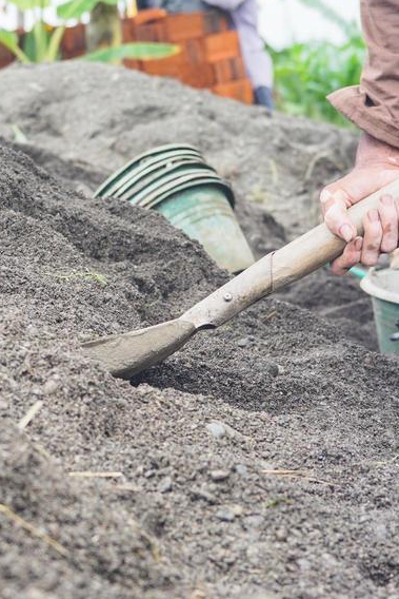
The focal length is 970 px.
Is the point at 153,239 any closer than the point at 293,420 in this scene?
No

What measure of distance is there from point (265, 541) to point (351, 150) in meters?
5.07

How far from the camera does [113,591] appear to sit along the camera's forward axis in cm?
147

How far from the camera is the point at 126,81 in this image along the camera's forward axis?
6.58 meters

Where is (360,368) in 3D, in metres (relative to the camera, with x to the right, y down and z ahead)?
(0.46, 0.20, 2.80)

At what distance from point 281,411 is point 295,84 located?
440 inches

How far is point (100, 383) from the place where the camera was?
6.86ft

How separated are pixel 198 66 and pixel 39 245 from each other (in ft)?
20.9

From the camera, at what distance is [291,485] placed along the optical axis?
6.48 feet

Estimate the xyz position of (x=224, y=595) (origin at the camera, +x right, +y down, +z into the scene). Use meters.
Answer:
(0.04, 0.49, 1.58)

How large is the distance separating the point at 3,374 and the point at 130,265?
1075 millimetres

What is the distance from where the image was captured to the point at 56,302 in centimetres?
251

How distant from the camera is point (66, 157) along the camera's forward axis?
208 inches

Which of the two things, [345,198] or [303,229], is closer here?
[345,198]

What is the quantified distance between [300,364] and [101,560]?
135 cm

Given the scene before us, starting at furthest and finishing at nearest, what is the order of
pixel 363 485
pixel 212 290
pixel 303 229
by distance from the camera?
pixel 303 229 > pixel 212 290 > pixel 363 485

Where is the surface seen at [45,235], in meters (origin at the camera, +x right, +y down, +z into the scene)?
(-0.46, -0.19, 2.87)

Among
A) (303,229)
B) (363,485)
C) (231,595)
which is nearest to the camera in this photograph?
(231,595)

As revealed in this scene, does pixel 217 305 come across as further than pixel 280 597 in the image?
Yes

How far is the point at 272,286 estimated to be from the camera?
2.46m

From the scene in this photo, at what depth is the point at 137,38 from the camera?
29.9 ft

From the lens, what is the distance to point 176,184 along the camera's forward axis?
3717 mm

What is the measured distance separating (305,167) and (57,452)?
4.57m
